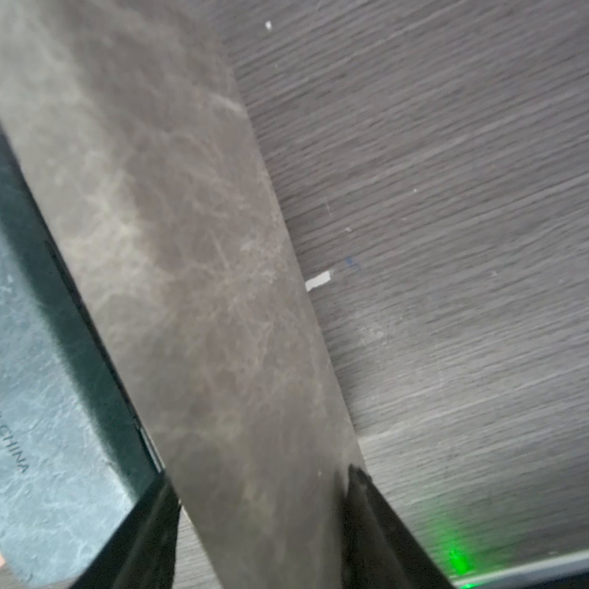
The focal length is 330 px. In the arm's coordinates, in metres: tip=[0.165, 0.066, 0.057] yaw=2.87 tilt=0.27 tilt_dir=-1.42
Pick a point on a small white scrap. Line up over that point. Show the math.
Small white scrap: at (322, 279)
Spot straight below the gripper: (285, 395)
Error right in the image ≈ 0.014 m
Error up in the image ≈ 0.048 m
Image right, in the arm's axes = (cos(yaw), sin(yaw)) = (cos(2.87), sin(2.87)) = (-0.963, 0.268)
Image up, in the arm's axes = (-sin(yaw), cos(yaw)) = (-0.268, -0.963)
Move = error right × image right + error up × image up = 0.014 × (-0.963, 0.268) + 0.048 × (-0.268, -0.963) = (-0.026, -0.042) m
Target = tip + move = (0.165, 0.066) + (-0.026, -0.042) = (0.139, 0.024) m
Length of the move = √((-0.026)² + (-0.042)²) = 0.049 m
Lined up already (within 0.02 m)? 0.049 ≥ 0.02, so no
